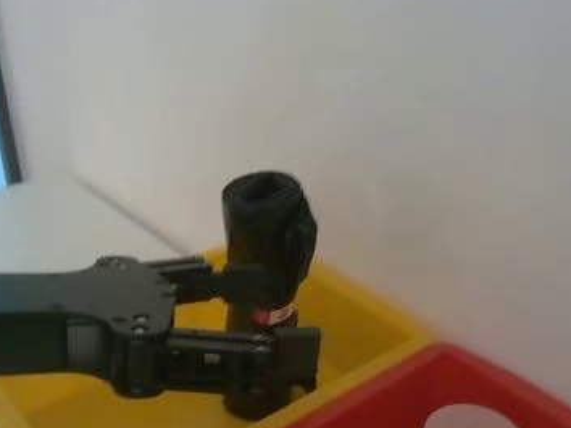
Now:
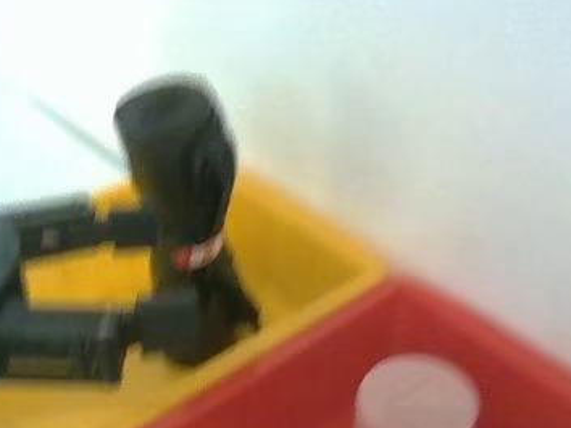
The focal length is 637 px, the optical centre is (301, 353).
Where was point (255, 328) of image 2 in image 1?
[310, 388]
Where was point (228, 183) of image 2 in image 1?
[309, 254]
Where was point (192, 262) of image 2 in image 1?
[271, 319]
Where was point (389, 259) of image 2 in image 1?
[432, 328]
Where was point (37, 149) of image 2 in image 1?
[95, 227]
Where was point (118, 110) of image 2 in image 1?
[225, 188]
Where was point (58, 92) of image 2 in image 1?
[115, 180]
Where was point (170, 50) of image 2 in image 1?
[236, 148]
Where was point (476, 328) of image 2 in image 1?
[512, 385]
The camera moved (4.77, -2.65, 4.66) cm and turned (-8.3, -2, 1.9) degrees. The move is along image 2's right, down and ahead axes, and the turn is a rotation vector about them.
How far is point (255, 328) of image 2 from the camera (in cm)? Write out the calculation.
Same point in image 1: (310, 388)
Lens distortion: small
With the camera's turn undone = (310, 388) rotated by (8.3, 2, -1.9) degrees = (332, 295)
Shift in x = 332 - 255 = 77 px
Pixels from centre = 332 - 301 = 31 px
Depth = (focal length × move right - pixels from centre × move ahead) / shift = (637 × 4.77 - 31 × 4.66) / 77 = (3038.49 - 144.46) / 77 = 2894.03 / 77 = 37.6 cm
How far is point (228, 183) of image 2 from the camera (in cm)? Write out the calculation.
Same point in image 1: (309, 254)
Lens distortion: small
With the camera's turn undone = (309, 254) rotated by (8.3, 2, -1.9) degrees = (327, 156)
Shift in x = 327 - 228 = 99 px
Pixels from centre = 327 - 301 = 26 px
Depth = (focal length × move right - pixels from centre × move ahead) / shift = (637 × 4.77 - 26 × 4.66) / 99 = (3038.49 - 121.16) / 99 = 2917.33 / 99 = 29.5 cm
